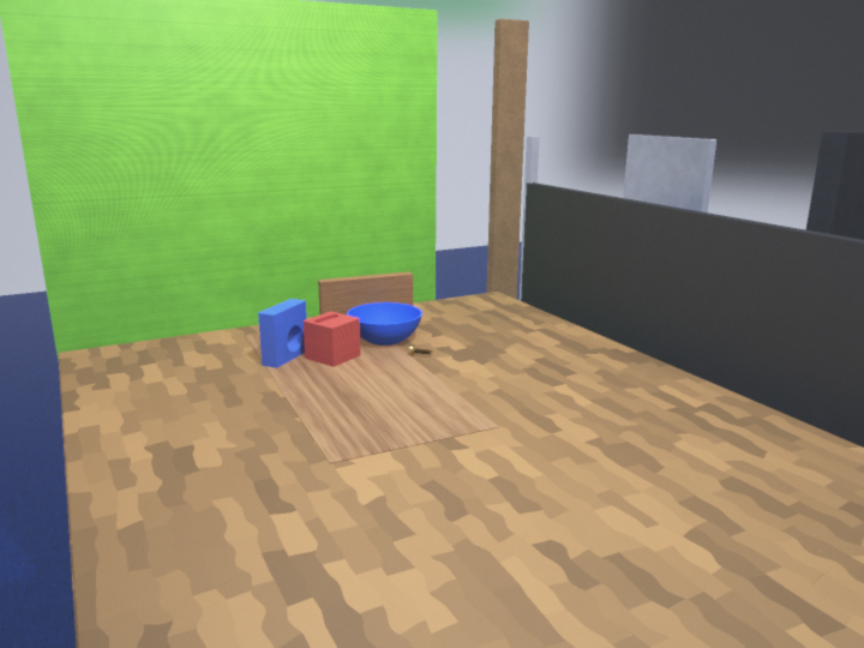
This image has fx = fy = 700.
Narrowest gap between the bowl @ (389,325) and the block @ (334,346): 1.8 cm
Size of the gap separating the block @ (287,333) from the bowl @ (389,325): 6.8 cm
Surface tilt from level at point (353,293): 90°
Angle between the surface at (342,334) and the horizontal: 90°
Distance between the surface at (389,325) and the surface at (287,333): 15.5 cm
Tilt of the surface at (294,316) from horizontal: 90°
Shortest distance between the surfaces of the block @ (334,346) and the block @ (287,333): 1.5 cm
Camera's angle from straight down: 72°
